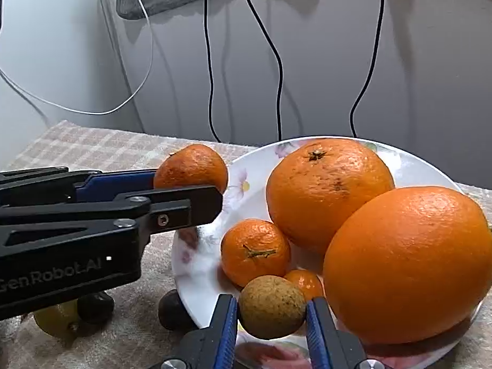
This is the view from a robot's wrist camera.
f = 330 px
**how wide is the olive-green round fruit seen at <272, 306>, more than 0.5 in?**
Yep

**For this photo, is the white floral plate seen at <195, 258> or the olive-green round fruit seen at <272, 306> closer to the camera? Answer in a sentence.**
Looking at the white floral plate seen at <195, 258> and the olive-green round fruit seen at <272, 306>, what sits nearer the lens is the olive-green round fruit.

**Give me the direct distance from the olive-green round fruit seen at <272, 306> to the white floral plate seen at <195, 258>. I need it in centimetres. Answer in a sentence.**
The distance from the olive-green round fruit seen at <272, 306> to the white floral plate seen at <195, 258> is 7.4 cm.

